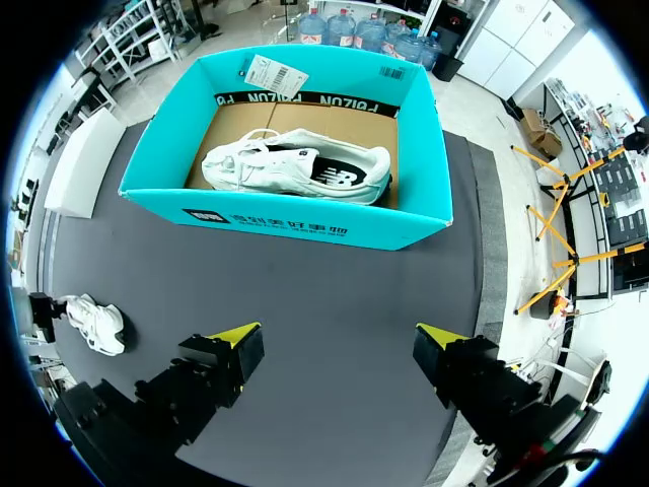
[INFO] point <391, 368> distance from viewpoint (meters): 0.30
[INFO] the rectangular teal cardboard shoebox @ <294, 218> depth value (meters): 0.22
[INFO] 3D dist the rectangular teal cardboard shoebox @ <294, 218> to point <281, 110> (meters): 0.29
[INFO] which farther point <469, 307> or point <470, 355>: point <469, 307>
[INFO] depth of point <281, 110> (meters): 0.35
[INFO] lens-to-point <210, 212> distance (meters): 0.22
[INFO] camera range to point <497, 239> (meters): 0.36
